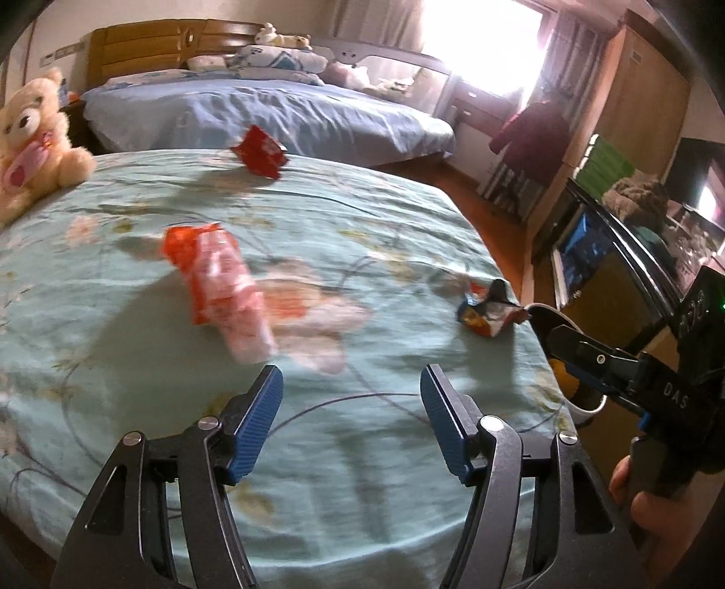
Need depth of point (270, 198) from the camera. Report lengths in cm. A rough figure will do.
The depth of point (270, 198) is 30 cm.

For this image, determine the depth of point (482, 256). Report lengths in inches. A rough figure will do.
The z-distance from the camera to point (482, 256) is 13 in.

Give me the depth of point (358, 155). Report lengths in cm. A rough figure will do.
The depth of point (358, 155) is 82 cm.

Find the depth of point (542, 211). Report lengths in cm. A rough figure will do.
The depth of point (542, 211) is 166 cm.

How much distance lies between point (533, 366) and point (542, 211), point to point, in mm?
Between point (533, 366) and point (542, 211), the distance is 2050 mm.

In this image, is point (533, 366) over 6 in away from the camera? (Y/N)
Y.

